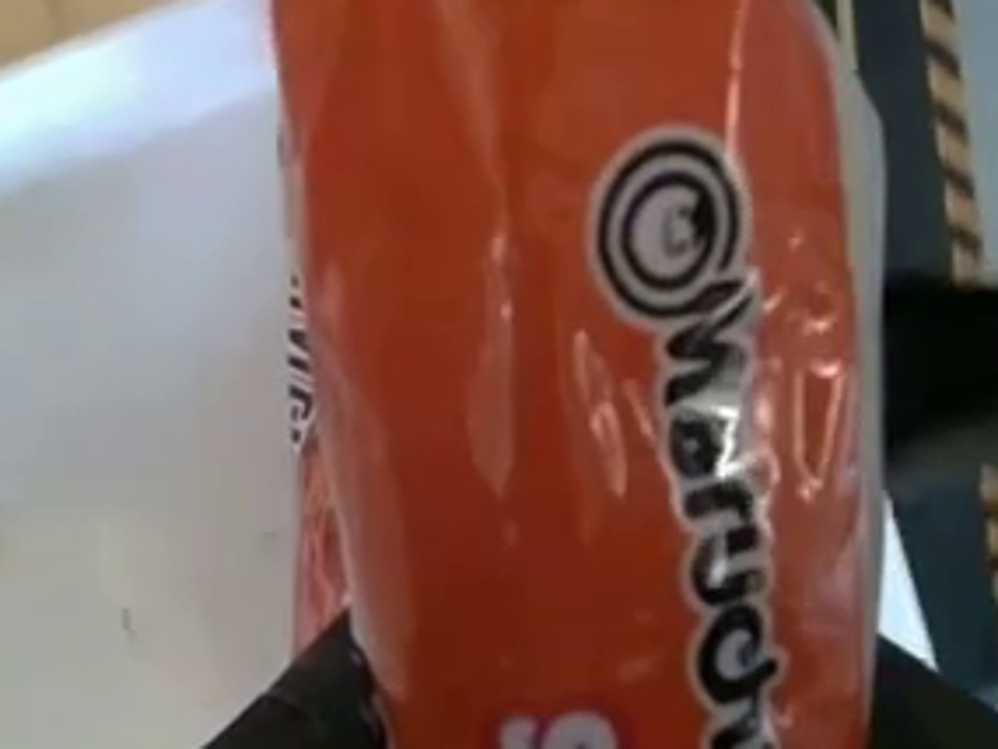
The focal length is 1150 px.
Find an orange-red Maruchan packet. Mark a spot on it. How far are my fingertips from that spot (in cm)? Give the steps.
Where the fingertips would meet: at (531, 617), depth ≈ 10.9 cm
Orange-red Maruchan packet: at (576, 117), depth ≈ 5.9 cm
Ahead = object depth - fingertip depth = 5.9 - 10.9 = -5.0 cm
Right of the fingertips ≈ -0.3 cm
Down from the fingertips ≈ -3.4 cm
Total distance = √(ahead² + right² + down²) = √((-5.0)² + (-0.3)² + (-3.4)²) = 6.1 cm
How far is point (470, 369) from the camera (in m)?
0.060
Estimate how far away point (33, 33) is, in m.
0.163
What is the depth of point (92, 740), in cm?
18.2
